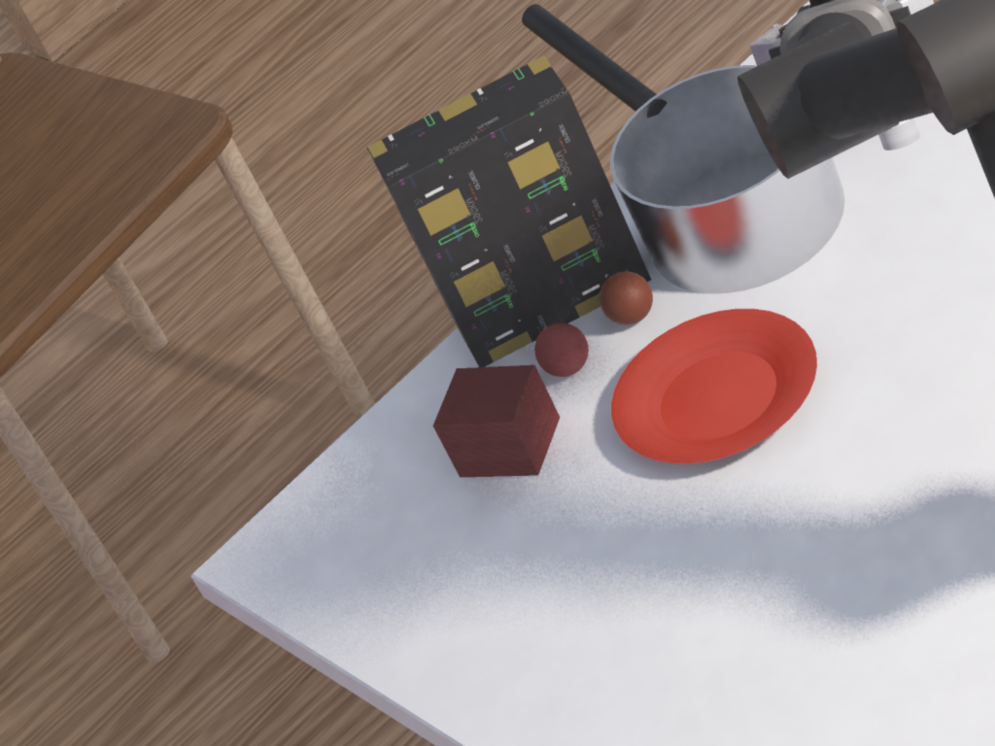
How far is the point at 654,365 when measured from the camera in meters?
2.360

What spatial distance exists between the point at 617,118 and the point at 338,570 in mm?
1529

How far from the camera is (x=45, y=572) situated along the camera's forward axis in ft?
11.587

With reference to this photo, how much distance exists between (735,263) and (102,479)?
1.415m

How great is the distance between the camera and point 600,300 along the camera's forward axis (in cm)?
241.1

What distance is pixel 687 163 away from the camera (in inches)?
98.79

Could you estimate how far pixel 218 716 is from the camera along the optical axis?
325.7cm

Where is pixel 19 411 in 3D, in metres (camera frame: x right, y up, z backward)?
(-0.594, -0.048, -3.773)

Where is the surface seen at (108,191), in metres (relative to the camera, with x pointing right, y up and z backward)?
(-0.412, 0.192, -3.207)

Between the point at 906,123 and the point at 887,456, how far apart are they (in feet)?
0.870

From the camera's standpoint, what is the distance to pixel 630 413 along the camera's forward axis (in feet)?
7.639

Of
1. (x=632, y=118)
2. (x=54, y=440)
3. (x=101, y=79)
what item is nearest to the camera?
(x=632, y=118)

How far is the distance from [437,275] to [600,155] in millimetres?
1366

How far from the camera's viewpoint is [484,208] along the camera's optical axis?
2.362 m

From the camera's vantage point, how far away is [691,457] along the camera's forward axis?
2267 mm

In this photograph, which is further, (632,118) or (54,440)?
(54,440)

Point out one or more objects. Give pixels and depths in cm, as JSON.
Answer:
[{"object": "ball", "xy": [626, 298], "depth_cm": 239.3}, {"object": "box", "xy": [509, 209], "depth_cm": 237.0}]

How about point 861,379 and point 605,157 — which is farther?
point 605,157
